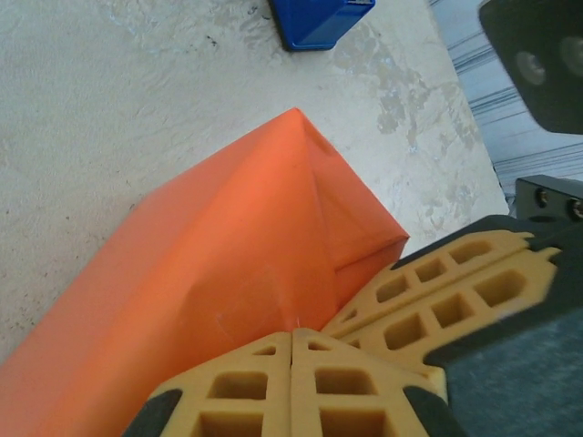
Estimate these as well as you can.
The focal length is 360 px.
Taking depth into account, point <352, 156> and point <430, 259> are 0.257 m apart.
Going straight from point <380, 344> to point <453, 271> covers 0.028 m.
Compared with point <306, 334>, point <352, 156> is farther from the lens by 0.261 m.
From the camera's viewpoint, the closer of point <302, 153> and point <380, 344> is point <380, 344>.
